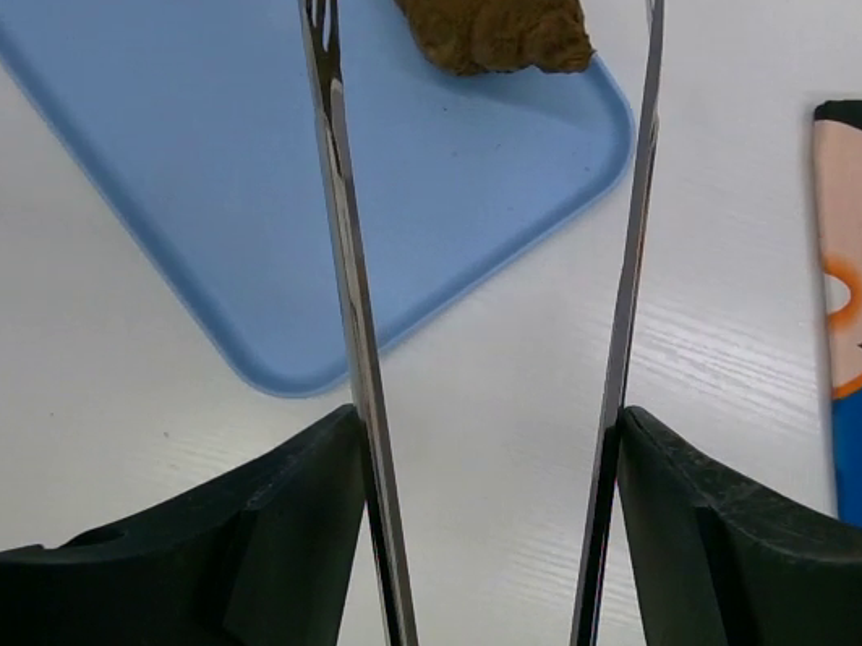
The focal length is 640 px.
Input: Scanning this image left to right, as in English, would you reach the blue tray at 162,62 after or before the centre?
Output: before
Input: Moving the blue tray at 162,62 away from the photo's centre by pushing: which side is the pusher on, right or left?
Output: right
